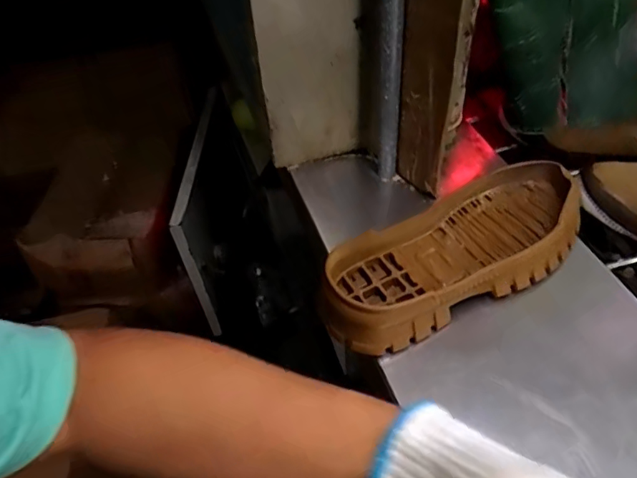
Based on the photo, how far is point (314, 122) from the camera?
58.1 centimetres

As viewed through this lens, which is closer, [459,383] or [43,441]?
[43,441]

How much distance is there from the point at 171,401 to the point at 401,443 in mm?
130

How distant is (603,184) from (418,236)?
219 mm

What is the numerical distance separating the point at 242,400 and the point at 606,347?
0.319 metres

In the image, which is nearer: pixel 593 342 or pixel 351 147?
pixel 593 342

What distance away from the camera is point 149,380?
30.3cm

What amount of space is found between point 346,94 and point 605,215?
0.975 feet

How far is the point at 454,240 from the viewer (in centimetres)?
50.9

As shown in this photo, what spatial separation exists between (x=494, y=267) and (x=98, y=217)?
2.730 feet

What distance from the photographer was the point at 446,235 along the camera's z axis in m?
0.512

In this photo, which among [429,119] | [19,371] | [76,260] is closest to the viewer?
[19,371]

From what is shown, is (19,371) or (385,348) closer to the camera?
(19,371)

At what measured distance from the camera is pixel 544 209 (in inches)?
21.64

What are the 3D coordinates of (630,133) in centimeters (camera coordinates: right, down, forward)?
(34.8, -11.8, 59.0)

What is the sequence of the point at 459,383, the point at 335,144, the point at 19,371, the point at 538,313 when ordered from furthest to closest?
the point at 335,144
the point at 538,313
the point at 459,383
the point at 19,371

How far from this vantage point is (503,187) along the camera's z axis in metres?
0.559

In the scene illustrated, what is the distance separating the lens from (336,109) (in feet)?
1.899

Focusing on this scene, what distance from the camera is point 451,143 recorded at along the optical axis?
2.063 ft

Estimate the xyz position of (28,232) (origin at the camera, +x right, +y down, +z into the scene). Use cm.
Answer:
(-56.1, -1.3, 102.6)

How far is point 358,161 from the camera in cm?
64.0

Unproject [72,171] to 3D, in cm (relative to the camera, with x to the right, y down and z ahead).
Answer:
(-68.0, -18.7, 146.4)

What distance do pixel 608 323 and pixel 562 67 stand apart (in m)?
0.309
